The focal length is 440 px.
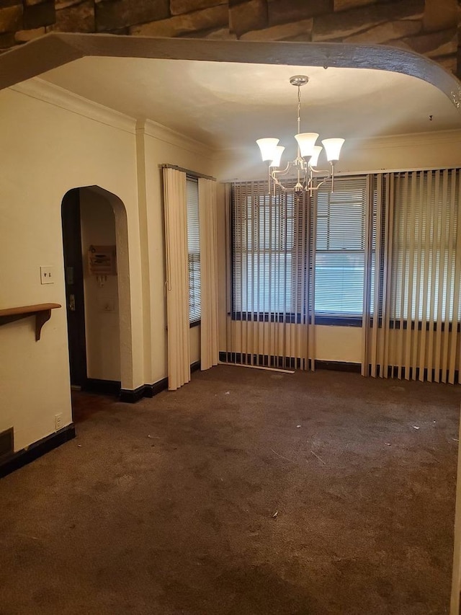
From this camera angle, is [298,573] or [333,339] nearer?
[298,573]

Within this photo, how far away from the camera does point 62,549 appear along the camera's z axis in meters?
2.27

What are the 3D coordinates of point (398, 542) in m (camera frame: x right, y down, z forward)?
(0.87, 1.22, 2.31)

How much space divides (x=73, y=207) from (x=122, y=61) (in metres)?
2.07

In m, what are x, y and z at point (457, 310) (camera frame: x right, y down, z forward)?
(2.43, 0.03, 4.76)

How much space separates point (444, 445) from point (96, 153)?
3.62 metres

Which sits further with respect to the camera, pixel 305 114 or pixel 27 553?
pixel 305 114

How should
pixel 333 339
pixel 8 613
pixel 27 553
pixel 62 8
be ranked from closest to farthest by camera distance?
1. pixel 62 8
2. pixel 8 613
3. pixel 27 553
4. pixel 333 339

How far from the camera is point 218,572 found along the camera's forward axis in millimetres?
2104

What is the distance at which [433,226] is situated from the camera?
4.78 metres

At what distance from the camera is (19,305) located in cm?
303

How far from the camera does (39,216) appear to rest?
10.3 feet

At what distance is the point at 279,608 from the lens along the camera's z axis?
6.22 ft

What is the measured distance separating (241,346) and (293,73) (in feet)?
11.3

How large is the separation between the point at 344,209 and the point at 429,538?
3652 millimetres

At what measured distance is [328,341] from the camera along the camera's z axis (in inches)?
212

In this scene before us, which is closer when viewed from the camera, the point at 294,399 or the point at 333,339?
the point at 294,399

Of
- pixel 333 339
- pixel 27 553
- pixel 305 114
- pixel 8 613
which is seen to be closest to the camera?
pixel 8 613

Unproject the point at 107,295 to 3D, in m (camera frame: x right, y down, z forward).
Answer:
(-1.27, -0.13, 4.60)

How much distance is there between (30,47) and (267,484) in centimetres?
261

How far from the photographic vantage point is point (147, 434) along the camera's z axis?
363cm

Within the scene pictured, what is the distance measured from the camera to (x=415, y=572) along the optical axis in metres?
2.10

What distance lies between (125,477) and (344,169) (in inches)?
158
